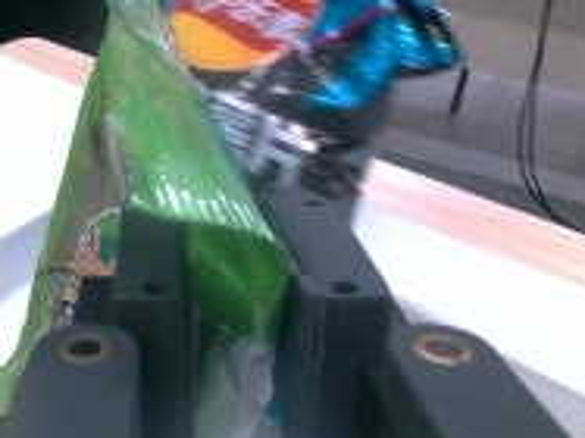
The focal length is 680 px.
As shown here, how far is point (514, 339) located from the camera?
0.33m

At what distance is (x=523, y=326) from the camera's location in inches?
13.34

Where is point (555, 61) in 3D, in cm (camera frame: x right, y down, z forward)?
(50.5, -31.3, 145.0)

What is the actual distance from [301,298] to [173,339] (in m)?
0.01

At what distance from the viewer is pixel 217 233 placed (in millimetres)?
86

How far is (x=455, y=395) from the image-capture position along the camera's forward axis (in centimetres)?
6.6

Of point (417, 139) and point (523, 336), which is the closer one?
point (523, 336)

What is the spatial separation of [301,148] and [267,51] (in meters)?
0.04

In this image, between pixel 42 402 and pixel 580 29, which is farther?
pixel 580 29

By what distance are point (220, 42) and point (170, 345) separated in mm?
189

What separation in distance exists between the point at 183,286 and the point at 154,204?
0.037ft

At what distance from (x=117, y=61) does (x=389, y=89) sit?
0.451 ft

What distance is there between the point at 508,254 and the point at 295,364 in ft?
1.14

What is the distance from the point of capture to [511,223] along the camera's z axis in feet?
1.42

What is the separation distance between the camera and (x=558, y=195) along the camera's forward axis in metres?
1.57

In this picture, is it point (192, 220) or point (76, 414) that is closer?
point (76, 414)

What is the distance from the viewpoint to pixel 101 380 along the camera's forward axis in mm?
64

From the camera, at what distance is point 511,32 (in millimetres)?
1461

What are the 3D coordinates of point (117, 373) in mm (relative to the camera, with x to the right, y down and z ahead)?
(-17, 15, 65)

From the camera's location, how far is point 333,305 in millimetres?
76

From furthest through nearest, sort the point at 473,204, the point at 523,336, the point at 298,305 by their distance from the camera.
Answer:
the point at 473,204
the point at 523,336
the point at 298,305

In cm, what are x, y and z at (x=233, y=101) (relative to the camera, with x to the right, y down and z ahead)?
(-2.1, -4.1, 23.5)

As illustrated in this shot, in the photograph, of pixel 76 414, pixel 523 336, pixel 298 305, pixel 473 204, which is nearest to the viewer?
pixel 76 414
